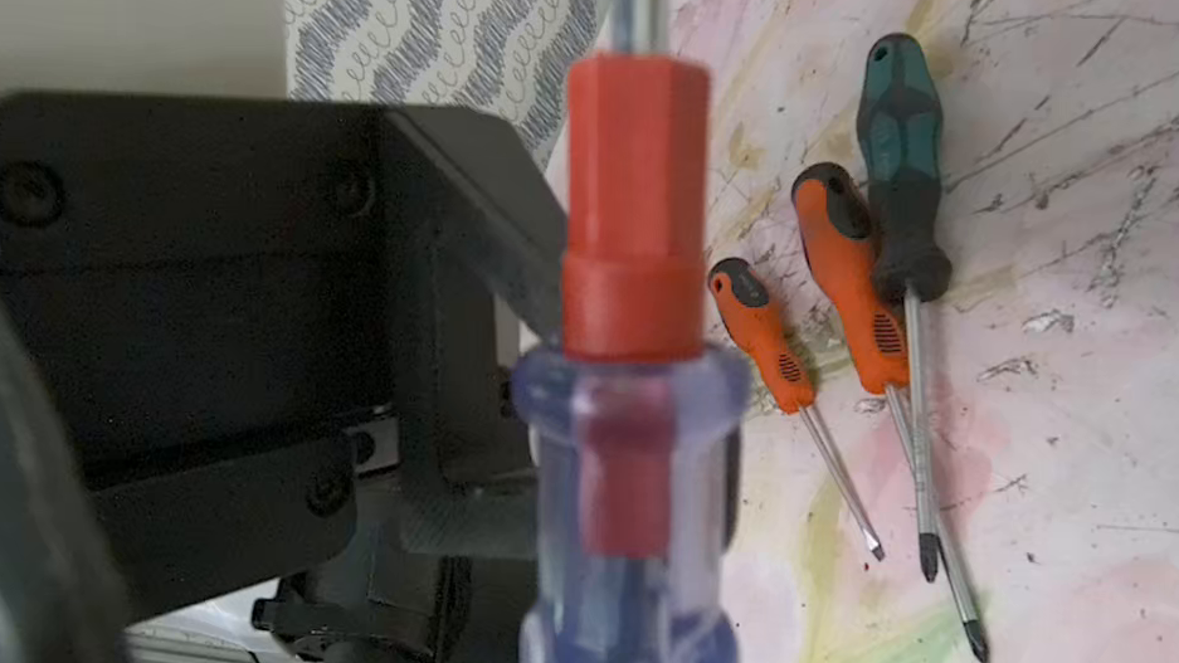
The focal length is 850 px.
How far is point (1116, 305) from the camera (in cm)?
27.0
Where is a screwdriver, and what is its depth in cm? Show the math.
Location: (749, 313)
Opposite edges: (718, 262), (863, 503)
Span in pixels = sqrt((863 - 718)^2 + (503 - 262)^2) = 281 px
Actual span: about 12.8 cm
Distance = focal length * actual span / span in pixels = 850 * 12.8 / 281 = 38.7 cm
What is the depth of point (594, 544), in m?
0.070
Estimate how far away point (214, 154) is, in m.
0.116
